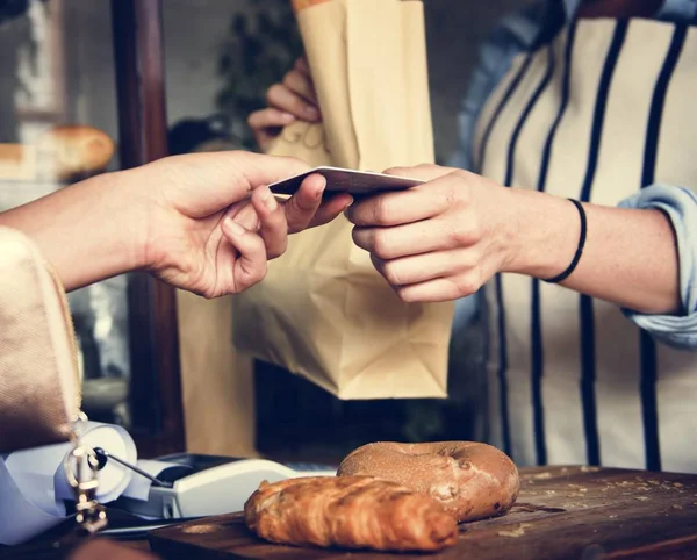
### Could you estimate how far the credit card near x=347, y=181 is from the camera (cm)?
71.0 cm

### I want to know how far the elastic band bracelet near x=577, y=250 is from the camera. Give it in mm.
808 mm

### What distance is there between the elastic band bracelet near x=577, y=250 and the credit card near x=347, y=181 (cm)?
17.9 cm

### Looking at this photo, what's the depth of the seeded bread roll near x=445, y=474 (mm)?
638 mm

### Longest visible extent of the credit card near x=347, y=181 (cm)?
8.7 cm

